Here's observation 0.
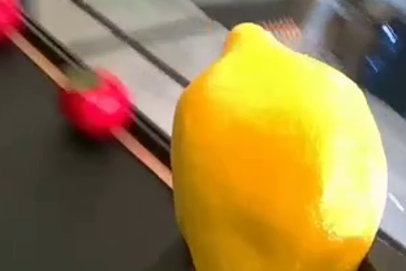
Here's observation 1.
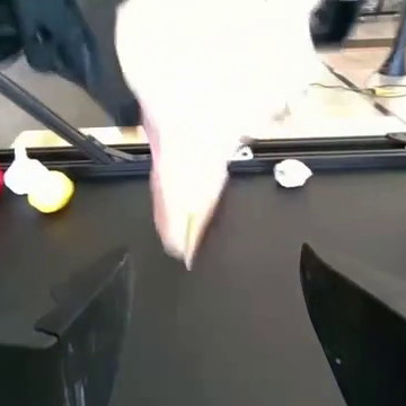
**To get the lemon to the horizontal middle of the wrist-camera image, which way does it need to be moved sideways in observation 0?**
left

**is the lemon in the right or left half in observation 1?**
left

